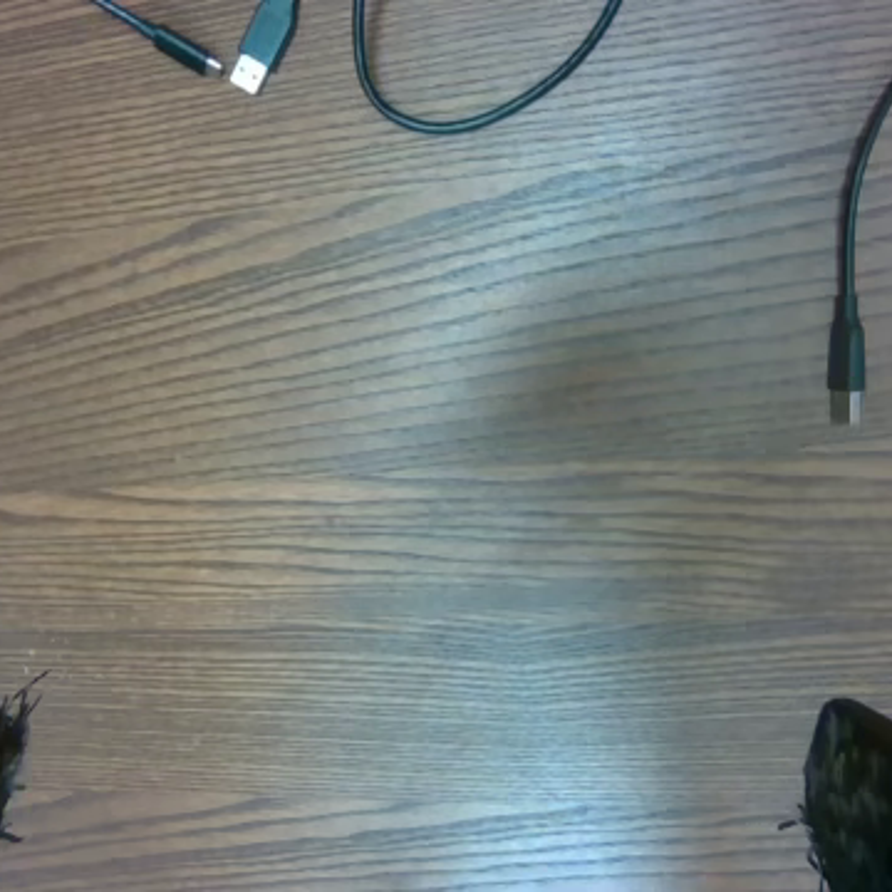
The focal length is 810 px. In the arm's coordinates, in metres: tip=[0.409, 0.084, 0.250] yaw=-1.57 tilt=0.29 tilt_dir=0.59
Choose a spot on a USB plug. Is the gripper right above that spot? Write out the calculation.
USB plug: at (266, 45)
Going straight down, the gripper lands at: (525, 415)
Gap right in the image ≈ -0.111 m
Gap up in the image ≈ 0.152 m
Image right, in the arm's axes = (cos(yaw), sin(yaw)) = (cos(-1.57), sin(-1.57)) = (0.001, -1.000)
Image up, in the arm's axes = (-sin(yaw), cos(yaw)) = (1.000, 0.001)
Move = gap right * image right + gap up * image up = -0.111 * (0.001, -1.000) + 0.152 * (1.000, 0.001) = (0.152, 0.111) m
New position = tip + move = (0.409, 0.084) + (0.152, 0.111) = (0.561, 0.195) m
Length of the move = sqrt(0.152^2 + 0.111^2) = 0.188 m
Lined up (within 0.02 m)? 0.188 >= 0.02, so no
